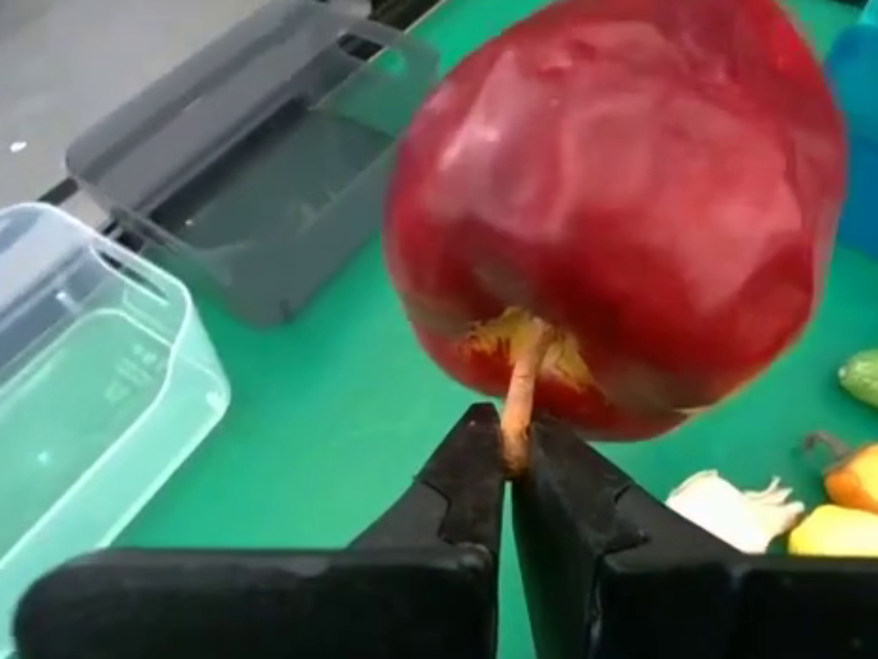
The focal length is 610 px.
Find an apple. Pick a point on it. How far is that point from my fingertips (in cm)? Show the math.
Where the fingertips would meet: at (502, 441), depth ~ 11.0 cm
Apple: at (614, 203), depth ~ 8.1 cm
Ahead = object depth - fingertip depth = 8.1 - 11.0 = -2.9 cm
Right of the fingertips ~ 1.2 cm
Down from the fingertips ~ -3.7 cm
Distance = sqrt(ahead**2 + right**2 + down**2) = sqrt((-2.9)**2 + 1.2**2 + (-3.7)**2) = 4.9 cm
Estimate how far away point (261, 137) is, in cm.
42.8
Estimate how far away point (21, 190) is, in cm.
163.6
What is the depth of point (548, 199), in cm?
8.3
